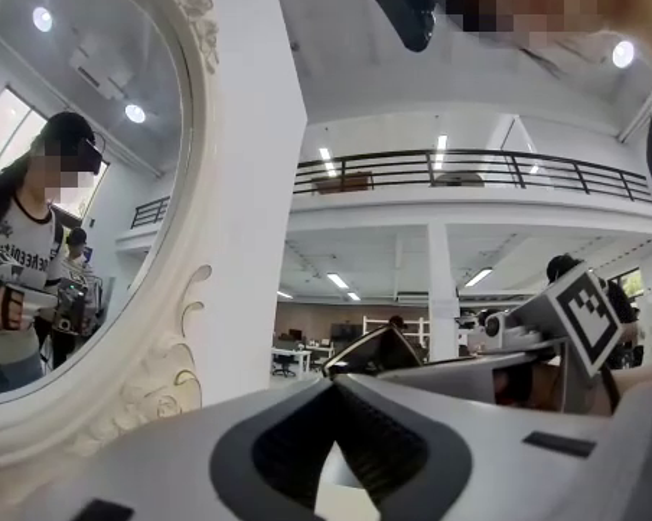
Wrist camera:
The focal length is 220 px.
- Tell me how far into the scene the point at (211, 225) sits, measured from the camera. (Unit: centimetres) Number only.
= 35.8
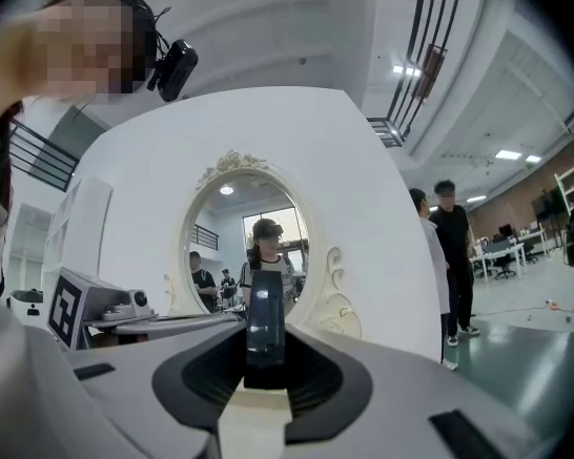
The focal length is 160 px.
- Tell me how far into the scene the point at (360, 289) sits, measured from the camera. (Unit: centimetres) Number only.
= 40.2
